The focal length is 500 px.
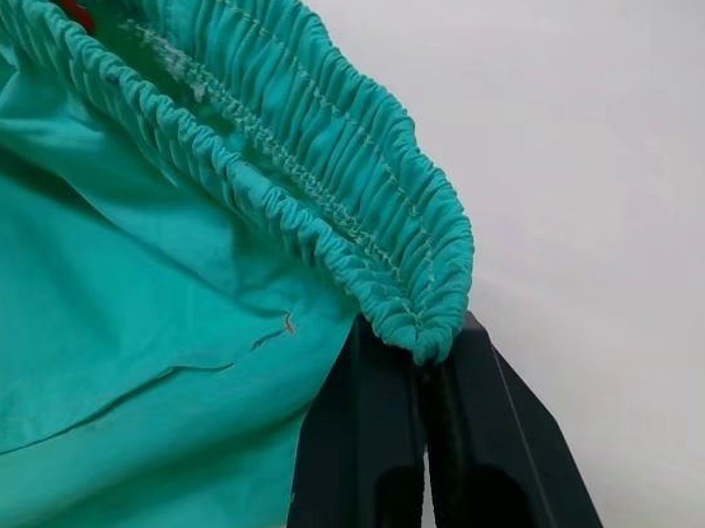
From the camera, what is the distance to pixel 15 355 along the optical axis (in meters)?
0.135

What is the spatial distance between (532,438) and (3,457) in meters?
0.131

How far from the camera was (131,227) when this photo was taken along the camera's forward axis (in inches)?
5.08

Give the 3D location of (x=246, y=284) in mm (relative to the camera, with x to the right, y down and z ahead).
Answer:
(-24, 5, 116)

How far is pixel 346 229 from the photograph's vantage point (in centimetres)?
9.7

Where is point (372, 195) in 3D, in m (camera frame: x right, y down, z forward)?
(0.004, -0.013, 0.093)

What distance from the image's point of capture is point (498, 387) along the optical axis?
0.064 m

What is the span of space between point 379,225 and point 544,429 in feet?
0.144

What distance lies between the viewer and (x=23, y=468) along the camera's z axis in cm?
12.4

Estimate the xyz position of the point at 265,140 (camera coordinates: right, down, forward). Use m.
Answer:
(-0.018, -0.026, 0.107)

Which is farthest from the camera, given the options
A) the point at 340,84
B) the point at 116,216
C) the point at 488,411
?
the point at 116,216

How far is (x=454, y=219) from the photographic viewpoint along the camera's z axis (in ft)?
0.260

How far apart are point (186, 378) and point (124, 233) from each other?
45 millimetres

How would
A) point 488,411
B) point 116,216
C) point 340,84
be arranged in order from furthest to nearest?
point 116,216
point 340,84
point 488,411

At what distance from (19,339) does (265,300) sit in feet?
0.245

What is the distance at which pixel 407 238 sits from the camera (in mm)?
85

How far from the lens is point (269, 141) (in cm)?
10.7

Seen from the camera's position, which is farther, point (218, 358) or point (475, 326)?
point (218, 358)

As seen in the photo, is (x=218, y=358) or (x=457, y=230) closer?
(x=457, y=230)

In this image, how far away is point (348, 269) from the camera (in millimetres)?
82

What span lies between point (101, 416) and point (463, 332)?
3.95 inches

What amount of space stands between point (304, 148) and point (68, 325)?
8.5cm

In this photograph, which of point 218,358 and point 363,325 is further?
point 218,358
